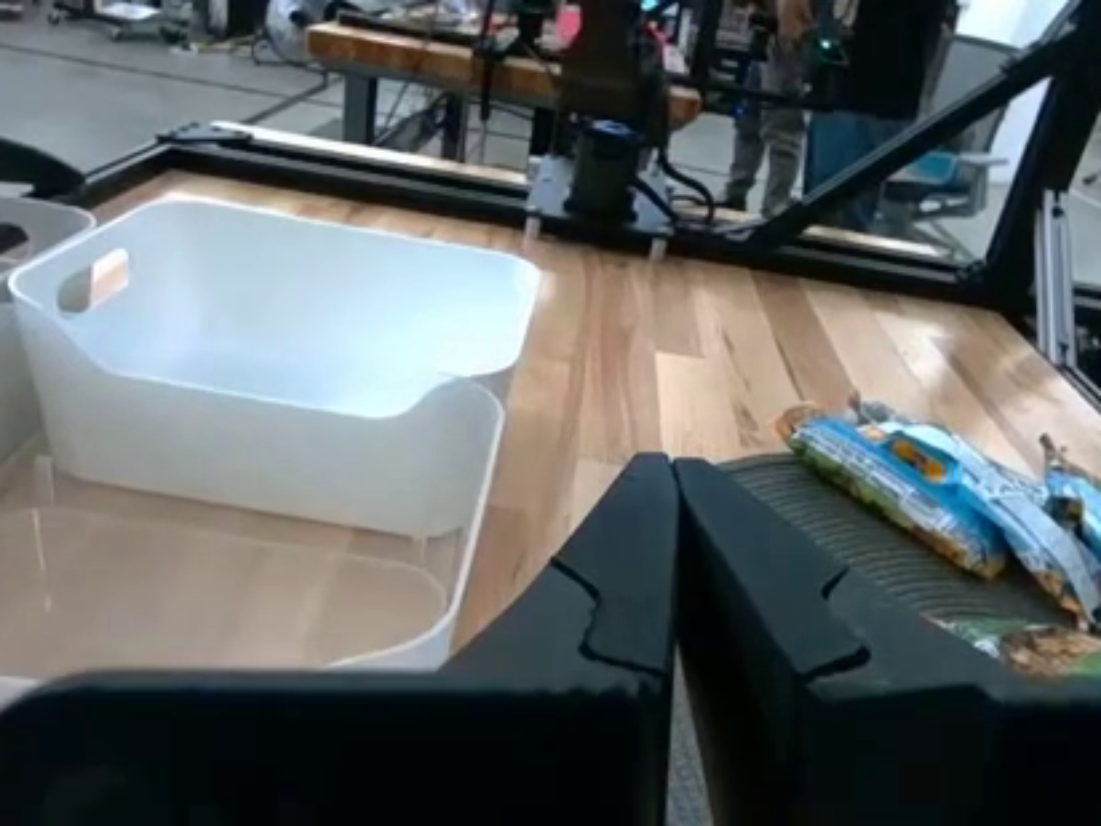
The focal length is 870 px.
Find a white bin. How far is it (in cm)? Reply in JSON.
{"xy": [297, 330], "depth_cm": 45.4}
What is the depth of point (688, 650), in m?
0.088
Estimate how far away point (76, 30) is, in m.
3.711
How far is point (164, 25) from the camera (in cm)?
371.7
